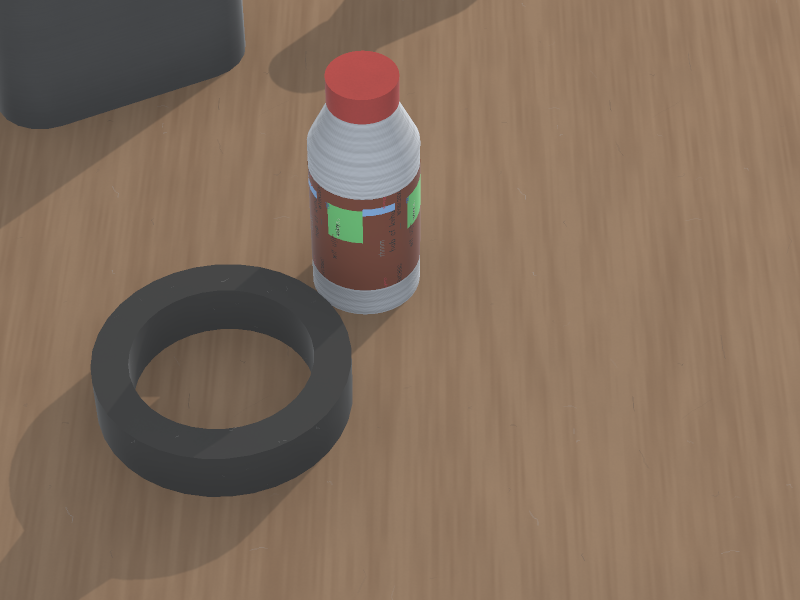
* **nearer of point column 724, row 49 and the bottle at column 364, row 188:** The bottle at column 364, row 188.
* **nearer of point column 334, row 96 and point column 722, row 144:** Point column 334, row 96.
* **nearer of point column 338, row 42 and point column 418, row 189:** Point column 418, row 189.
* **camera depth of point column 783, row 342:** 95 centimetres.
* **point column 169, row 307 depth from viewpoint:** 94 centimetres.
